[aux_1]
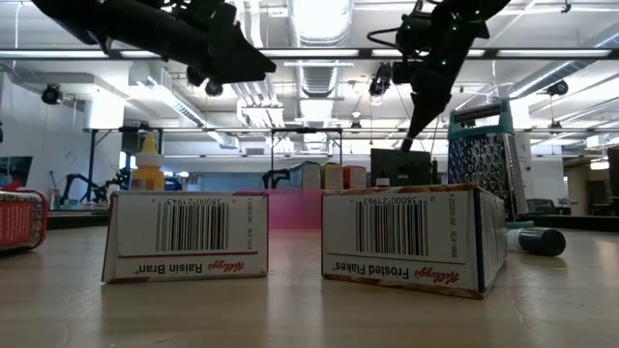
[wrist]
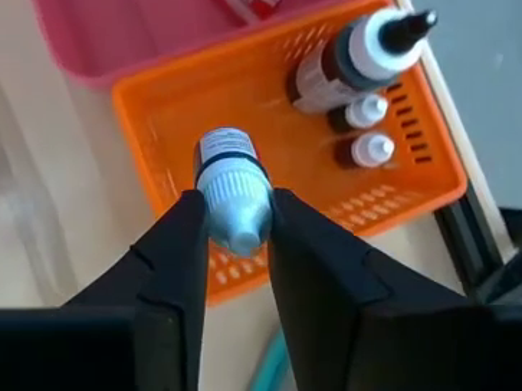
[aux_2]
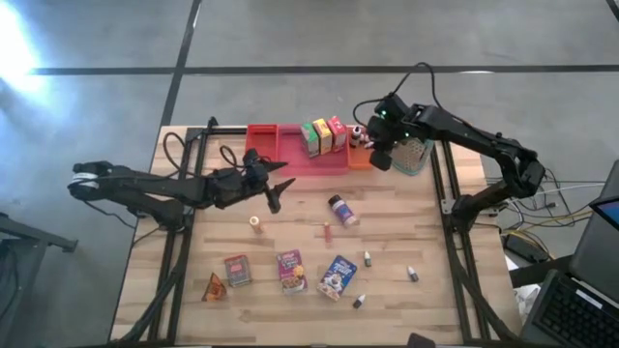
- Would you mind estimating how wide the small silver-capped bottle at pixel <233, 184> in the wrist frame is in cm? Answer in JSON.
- {"answer_cm": 1.5}
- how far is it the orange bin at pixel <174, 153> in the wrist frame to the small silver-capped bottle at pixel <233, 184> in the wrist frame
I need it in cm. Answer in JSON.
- {"answer_cm": 17.4}
